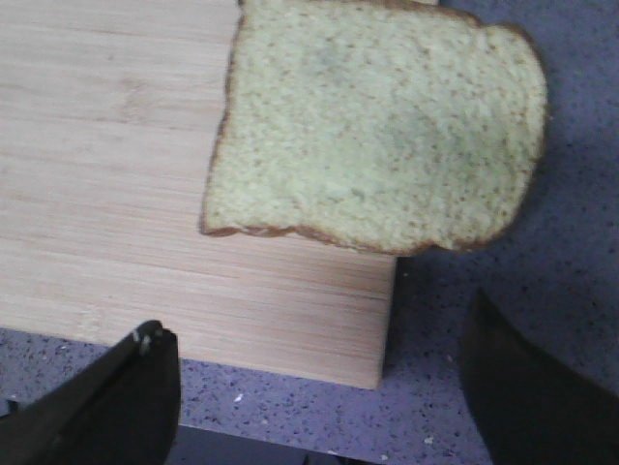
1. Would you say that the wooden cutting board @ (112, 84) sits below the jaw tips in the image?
No.
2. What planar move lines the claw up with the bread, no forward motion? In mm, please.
Right: 29 millimetres, up: 35 millimetres.
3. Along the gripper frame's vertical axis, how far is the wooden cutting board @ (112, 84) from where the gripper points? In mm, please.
Up: 50 millimetres.
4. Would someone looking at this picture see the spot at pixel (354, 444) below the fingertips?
Yes.
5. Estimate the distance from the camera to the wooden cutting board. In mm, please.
245 millimetres.
